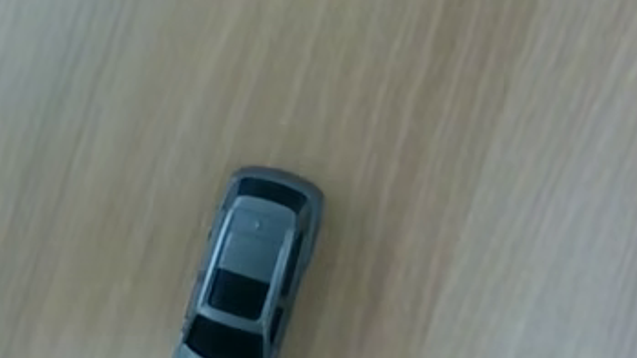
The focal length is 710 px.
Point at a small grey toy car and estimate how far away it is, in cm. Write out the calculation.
Pixel: (263, 231)
Edges: (197, 281), (291, 311)
Size in the image = √((291 - 197)² + (311 - 281)²) = 99 px
Actual size ≈ 2.5 cm
Distance = focal length · actual size / size in the image = 710 · 2.5 / 99 = 17.9 cm
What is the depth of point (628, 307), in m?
0.192
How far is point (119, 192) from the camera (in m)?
0.199
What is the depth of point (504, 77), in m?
0.192
